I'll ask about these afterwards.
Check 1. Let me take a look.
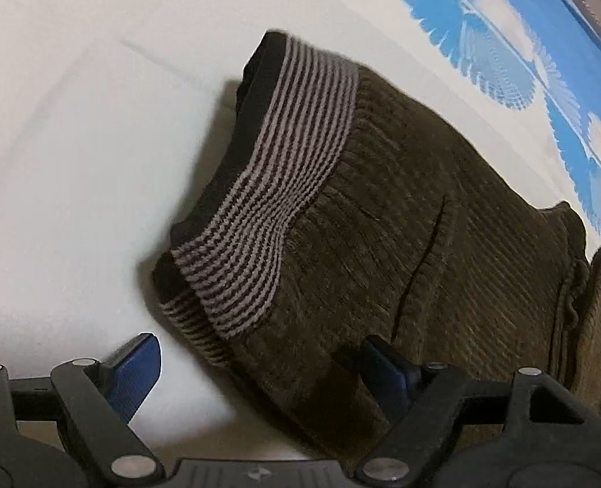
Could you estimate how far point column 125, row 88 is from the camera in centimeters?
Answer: 18.7 cm
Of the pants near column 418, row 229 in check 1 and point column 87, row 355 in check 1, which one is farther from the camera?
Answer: the pants near column 418, row 229 in check 1
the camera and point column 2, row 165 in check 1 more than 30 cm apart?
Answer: no
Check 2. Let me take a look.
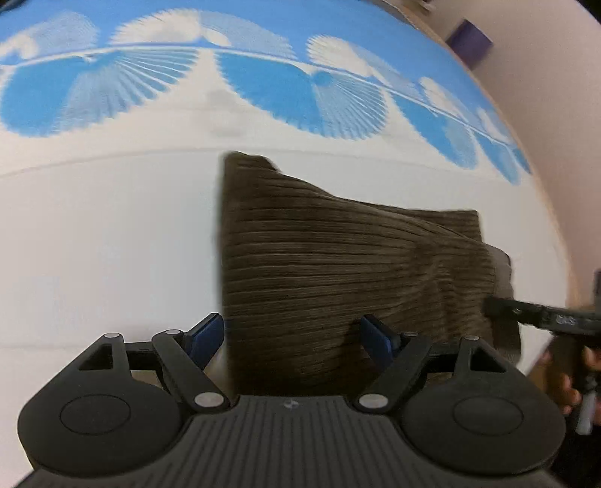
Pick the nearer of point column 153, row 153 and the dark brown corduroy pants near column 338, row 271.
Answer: the dark brown corduroy pants near column 338, row 271
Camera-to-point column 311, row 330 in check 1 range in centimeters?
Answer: 17.5 cm
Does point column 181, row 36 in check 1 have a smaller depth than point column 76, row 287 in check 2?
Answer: no
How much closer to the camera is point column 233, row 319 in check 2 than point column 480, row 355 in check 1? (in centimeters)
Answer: 9.6 cm
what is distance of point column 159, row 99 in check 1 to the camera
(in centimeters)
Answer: 19.6 cm
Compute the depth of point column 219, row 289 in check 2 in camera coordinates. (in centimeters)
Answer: 19.2 cm
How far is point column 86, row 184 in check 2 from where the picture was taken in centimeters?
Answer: 17.2 cm
